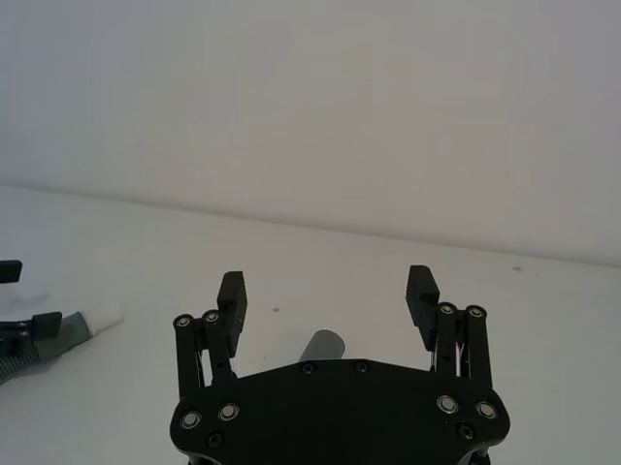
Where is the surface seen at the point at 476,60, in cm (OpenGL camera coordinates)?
(14.3, 15.0, -32.9)

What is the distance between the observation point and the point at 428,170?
1.295ft

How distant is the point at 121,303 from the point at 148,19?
1.000 feet

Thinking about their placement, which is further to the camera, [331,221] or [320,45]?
[331,221]

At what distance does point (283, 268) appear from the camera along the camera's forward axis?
39.6cm

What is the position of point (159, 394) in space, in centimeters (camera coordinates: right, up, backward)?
(-10.8, -11.5, -26.7)

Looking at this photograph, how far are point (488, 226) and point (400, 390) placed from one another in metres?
0.345

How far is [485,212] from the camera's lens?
399mm

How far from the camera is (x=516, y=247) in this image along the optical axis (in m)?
0.408

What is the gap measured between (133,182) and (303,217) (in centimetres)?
26.3

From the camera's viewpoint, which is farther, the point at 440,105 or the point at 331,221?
the point at 331,221

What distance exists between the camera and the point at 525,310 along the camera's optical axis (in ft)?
1.071

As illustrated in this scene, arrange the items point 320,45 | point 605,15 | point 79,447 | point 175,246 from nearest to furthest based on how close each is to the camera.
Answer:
point 79,447
point 605,15
point 320,45
point 175,246

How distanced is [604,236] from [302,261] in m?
0.304

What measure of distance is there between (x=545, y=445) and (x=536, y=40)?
11.82 inches

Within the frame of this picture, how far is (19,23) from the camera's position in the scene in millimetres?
472

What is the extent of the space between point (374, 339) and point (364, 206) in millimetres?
179

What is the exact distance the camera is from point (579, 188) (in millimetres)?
359

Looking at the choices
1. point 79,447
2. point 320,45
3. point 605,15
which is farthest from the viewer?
point 320,45

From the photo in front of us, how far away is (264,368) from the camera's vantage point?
0.283 metres

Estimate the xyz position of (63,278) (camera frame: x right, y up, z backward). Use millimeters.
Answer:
(-262, -49, -398)

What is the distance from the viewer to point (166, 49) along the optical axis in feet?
1.389
